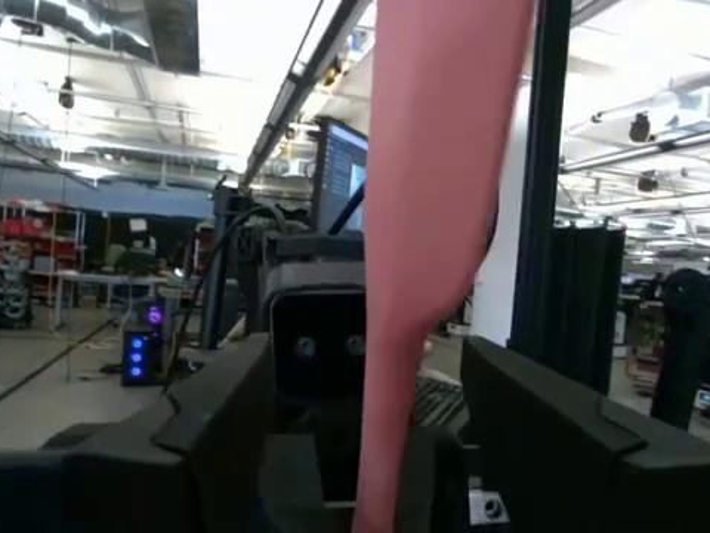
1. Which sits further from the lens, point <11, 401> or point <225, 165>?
Point <225, 165>.
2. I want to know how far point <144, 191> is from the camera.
5.07m.
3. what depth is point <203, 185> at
5.23m.
